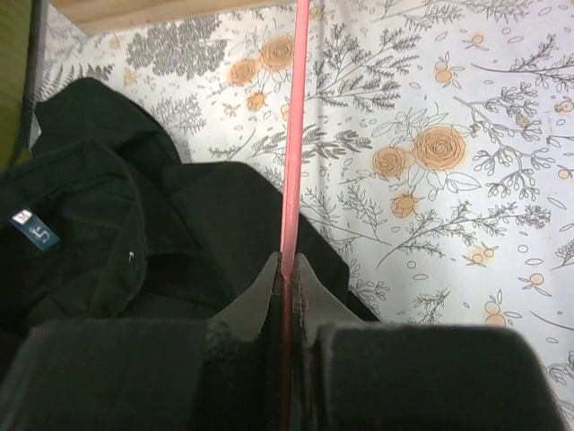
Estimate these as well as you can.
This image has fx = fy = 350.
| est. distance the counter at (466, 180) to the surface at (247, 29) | 0.267 metres |
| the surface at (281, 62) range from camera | 0.347 metres |
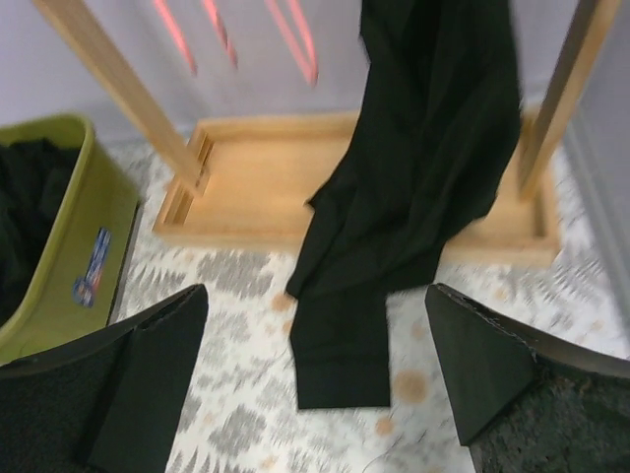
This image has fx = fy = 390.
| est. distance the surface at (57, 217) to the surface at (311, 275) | 0.333 metres |
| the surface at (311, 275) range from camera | 0.502 metres |
